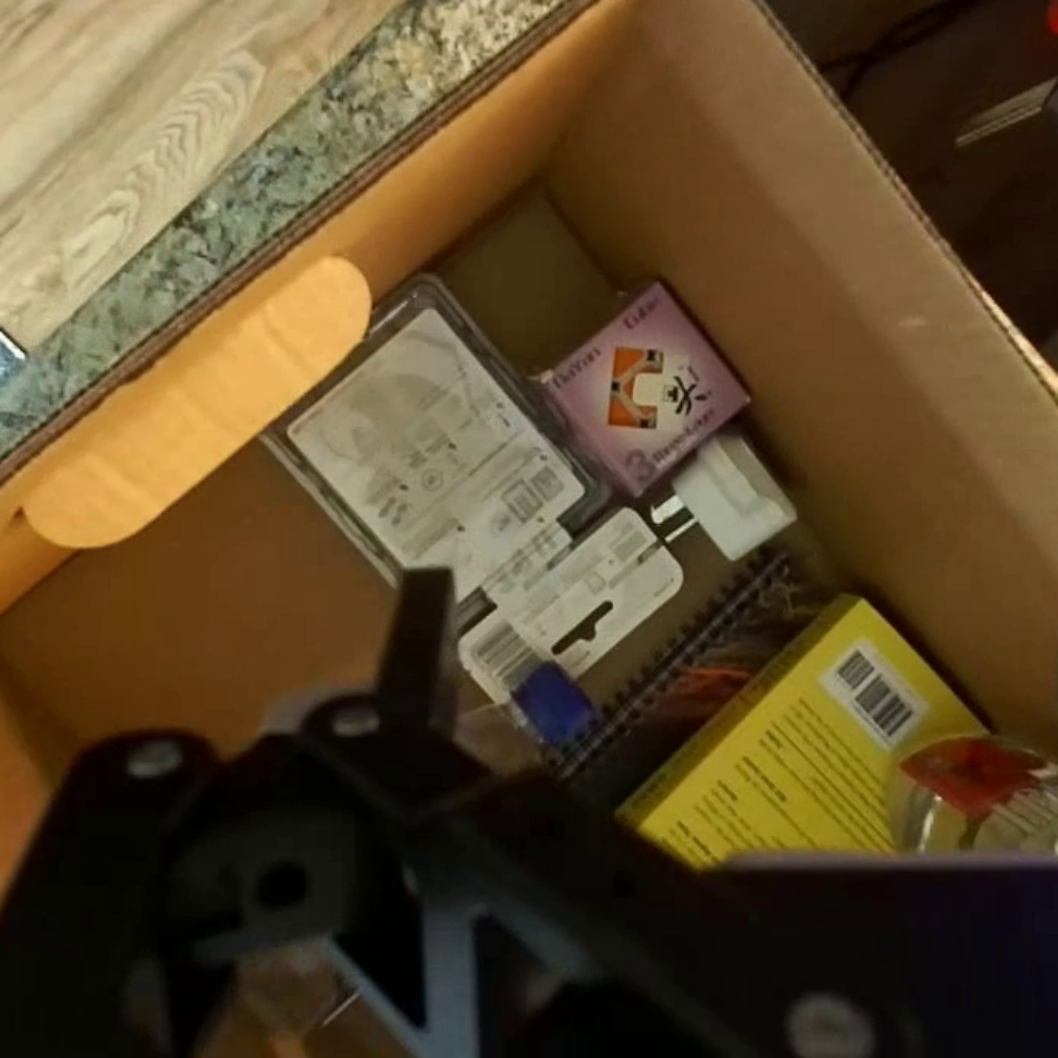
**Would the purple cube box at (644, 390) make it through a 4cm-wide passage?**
No.

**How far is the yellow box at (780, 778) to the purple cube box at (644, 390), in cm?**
About 17.9cm.

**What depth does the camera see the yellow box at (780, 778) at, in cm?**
About 48.6cm.

